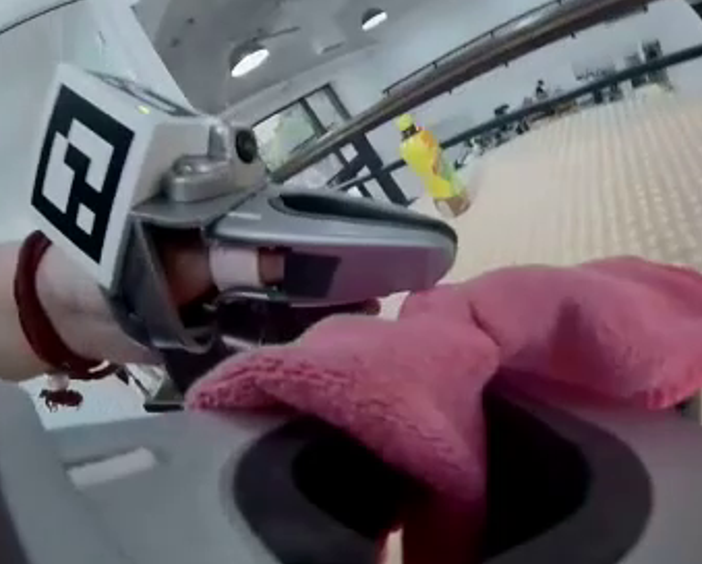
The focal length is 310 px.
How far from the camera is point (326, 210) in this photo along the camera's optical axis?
18.0cm

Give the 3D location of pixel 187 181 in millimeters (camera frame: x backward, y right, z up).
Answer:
(-146, -80, 44)

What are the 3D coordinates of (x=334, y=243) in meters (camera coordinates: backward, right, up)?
(-0.140, -0.007, 0.016)

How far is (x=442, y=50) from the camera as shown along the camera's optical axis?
18.296 ft

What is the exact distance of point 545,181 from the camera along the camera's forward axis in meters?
0.476

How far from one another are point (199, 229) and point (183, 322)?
4.6 cm

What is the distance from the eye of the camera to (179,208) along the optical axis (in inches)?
5.74

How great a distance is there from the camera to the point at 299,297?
148 millimetres

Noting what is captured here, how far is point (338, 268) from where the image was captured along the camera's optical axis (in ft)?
0.473

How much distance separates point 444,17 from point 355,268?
7531mm

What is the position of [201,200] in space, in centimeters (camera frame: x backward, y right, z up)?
(-15.3, -7.4, 3.7)

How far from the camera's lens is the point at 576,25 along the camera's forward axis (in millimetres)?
498

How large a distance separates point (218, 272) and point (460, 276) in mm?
391

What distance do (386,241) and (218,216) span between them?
78 millimetres

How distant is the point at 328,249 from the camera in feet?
0.462

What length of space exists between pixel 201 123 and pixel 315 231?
9.2cm

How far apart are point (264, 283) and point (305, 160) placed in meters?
1.490

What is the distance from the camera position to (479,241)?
50.3 cm
